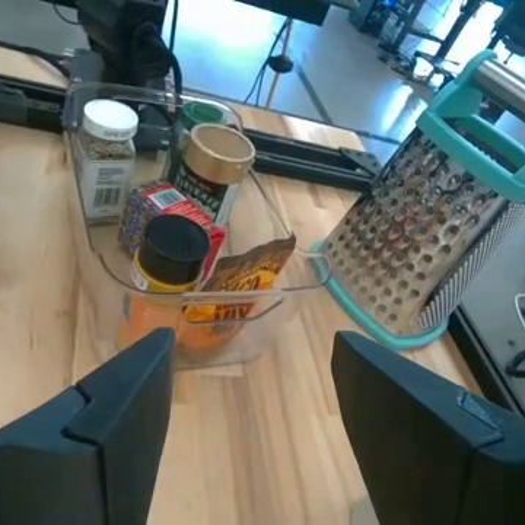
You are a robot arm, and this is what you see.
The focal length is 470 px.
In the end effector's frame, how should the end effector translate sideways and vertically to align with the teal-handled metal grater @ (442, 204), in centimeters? 18.0 centimeters right, then 3.8 centimeters down
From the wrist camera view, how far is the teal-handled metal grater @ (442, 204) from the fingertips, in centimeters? 35.2 centimeters
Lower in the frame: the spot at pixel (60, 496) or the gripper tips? the spot at pixel (60, 496)
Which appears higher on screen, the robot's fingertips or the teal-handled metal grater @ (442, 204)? the teal-handled metal grater @ (442, 204)
